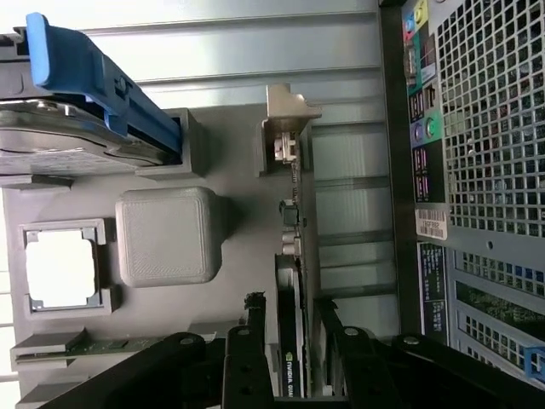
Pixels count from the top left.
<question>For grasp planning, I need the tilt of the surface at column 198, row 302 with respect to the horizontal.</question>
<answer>about 2°</answer>
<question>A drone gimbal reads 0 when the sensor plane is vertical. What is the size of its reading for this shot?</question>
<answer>about 89°</answer>
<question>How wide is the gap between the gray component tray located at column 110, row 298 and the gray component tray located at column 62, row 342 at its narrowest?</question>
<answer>about 0.010 m</answer>
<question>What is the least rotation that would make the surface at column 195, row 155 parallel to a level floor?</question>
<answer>about 86°</answer>
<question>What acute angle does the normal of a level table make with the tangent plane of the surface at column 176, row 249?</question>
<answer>about 89°</answer>
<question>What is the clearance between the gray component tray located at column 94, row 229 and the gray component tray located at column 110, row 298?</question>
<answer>about 0.030 m</answer>
